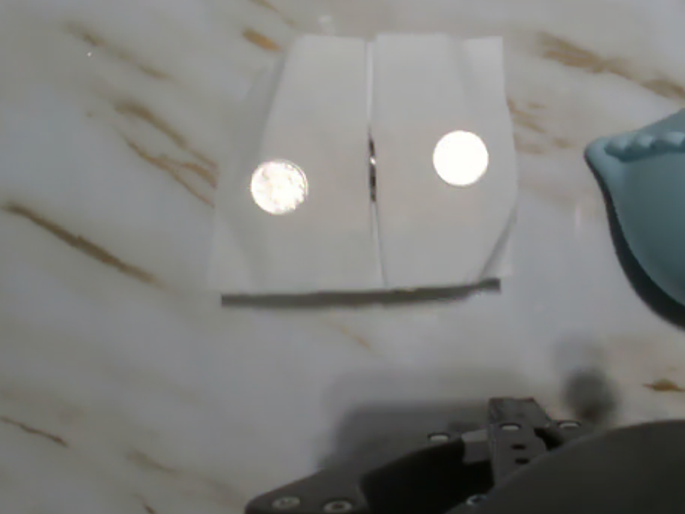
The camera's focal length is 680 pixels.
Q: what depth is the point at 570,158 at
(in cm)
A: 36 cm
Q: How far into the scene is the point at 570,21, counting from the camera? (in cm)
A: 36 cm
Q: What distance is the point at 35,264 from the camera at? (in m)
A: 0.36 m
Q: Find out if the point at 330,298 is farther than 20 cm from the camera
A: yes
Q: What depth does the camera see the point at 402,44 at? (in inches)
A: 12 in
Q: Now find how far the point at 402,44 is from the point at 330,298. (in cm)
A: 13 cm
